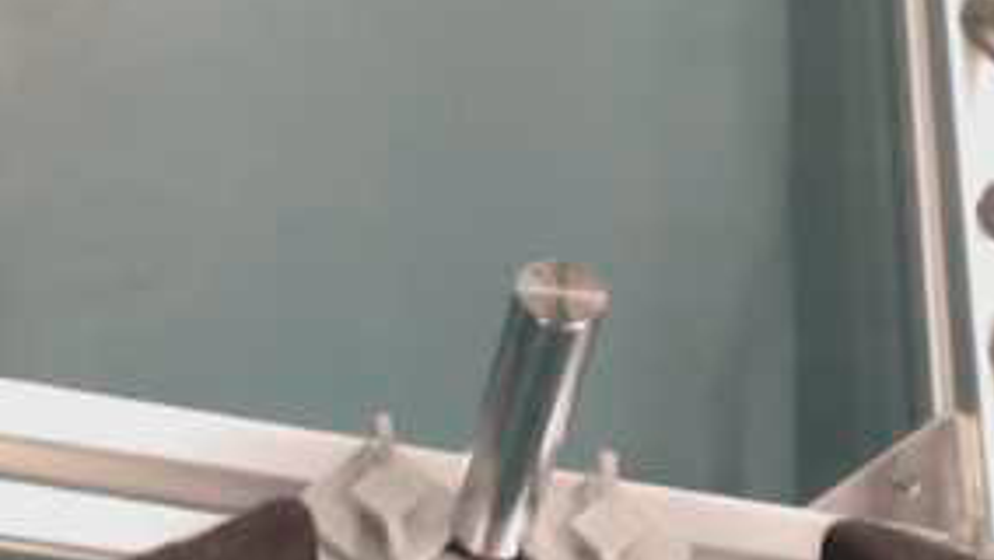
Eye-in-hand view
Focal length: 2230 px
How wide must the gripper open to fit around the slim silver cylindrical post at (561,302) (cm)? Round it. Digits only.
1
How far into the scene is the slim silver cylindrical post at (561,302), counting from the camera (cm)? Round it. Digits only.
28
